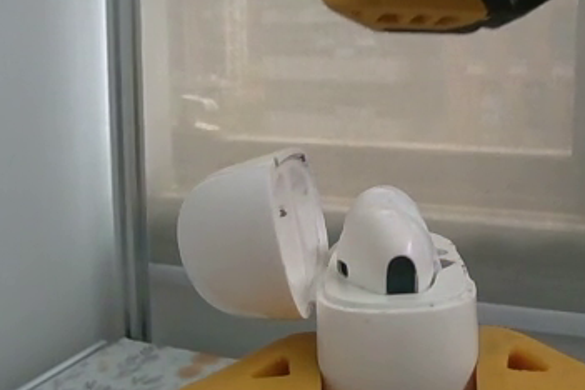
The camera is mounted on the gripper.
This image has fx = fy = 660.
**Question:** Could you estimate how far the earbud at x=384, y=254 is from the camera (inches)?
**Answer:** 3.1 inches

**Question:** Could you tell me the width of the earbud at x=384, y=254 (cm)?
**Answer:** 1.1 centimeters

